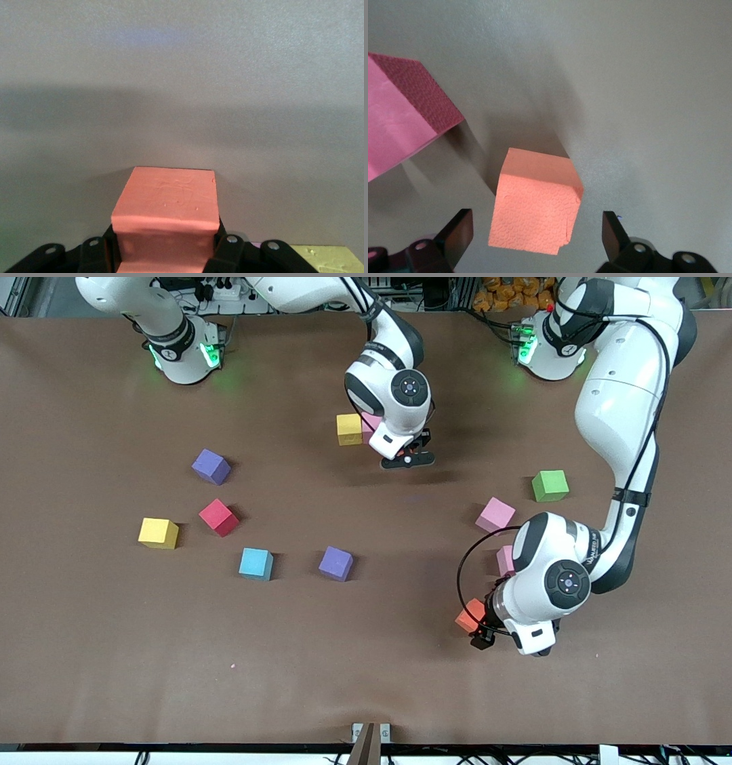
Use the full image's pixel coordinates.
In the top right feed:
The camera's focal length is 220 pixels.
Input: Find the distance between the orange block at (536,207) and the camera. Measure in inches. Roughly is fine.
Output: 6in.
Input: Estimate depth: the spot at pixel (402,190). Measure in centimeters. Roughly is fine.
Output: 21cm.
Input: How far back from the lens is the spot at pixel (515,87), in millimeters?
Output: 193mm.
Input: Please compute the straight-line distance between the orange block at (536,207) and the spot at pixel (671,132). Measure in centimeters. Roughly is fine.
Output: 15cm.
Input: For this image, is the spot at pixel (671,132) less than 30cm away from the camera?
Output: Yes.
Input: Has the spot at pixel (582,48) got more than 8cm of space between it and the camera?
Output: Yes.
